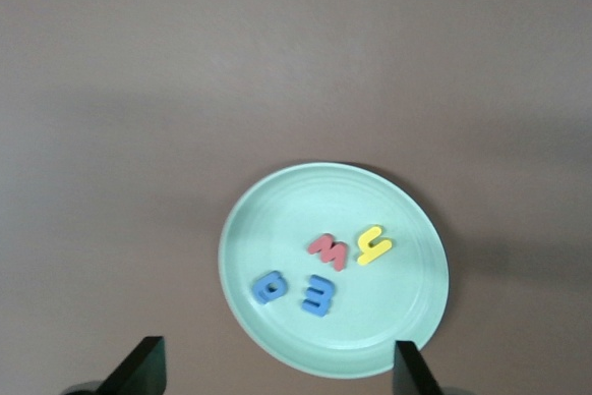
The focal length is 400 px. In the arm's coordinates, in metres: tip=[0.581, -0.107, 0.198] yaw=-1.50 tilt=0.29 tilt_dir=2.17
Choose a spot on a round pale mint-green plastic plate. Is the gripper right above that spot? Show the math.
Round pale mint-green plastic plate: pixel (404, 319)
Where the gripper would land: (349, 232)
Error right in the picture ≈ 0.050 m
Error up in the picture ≈ -0.076 m
Picture right, in the arm's axes = (cos(yaw), sin(yaw)) = (cos(-1.50), sin(-1.50)) = (0.071, -0.997)
Picture up, in the arm's axes = (-sin(yaw), cos(yaw)) = (0.997, 0.071)
Move = error right · picture right + error up · picture up = 0.050 · (0.071, -0.997) + (-0.076) · (0.997, 0.071) = (-0.072, -0.055) m
New position = tip + move = (0.581, -0.107) + (-0.072, -0.055) = (0.509, -0.162) m
Length of the move = √((-0.072)² + (-0.055)²) = 0.091 m
Lined up (within 0.02 m)? 0.091 ≥ 0.02, so no
